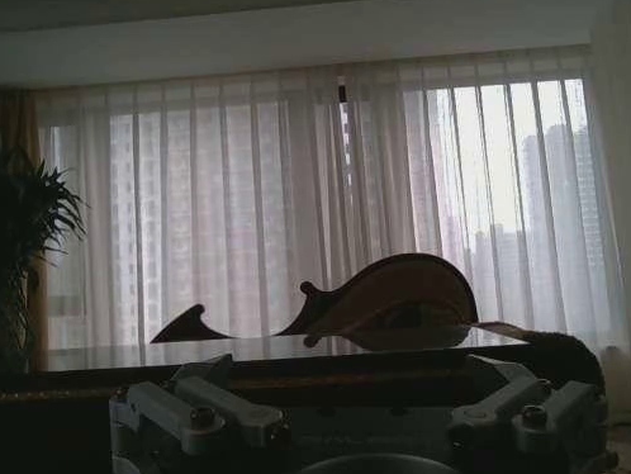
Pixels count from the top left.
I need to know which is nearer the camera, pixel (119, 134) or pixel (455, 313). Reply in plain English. Pixel (455, 313) is in front.
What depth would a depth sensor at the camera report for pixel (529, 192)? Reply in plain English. That's 3.0 metres.
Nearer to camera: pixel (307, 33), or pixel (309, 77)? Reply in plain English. Pixel (307, 33).
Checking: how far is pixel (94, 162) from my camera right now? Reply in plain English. 3.1 metres, roughly.
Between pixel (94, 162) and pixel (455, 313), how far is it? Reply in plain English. Estimated: 2.4 metres.
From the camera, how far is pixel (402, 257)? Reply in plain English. It's about 2.4 metres away.
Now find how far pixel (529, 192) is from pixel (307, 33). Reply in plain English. Looks like 1.6 metres.
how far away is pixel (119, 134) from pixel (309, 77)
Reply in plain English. They're about 1.3 metres apart.
